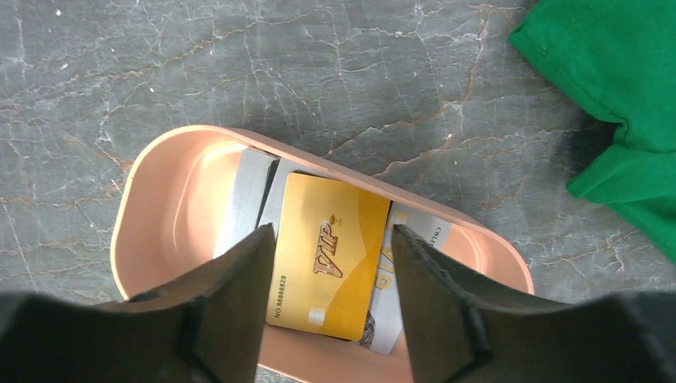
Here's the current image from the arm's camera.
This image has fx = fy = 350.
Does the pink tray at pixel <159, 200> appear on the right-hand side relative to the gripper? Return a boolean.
false
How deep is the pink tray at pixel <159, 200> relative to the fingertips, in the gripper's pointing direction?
2.6 cm
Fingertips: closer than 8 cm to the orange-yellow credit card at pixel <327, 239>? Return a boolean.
true
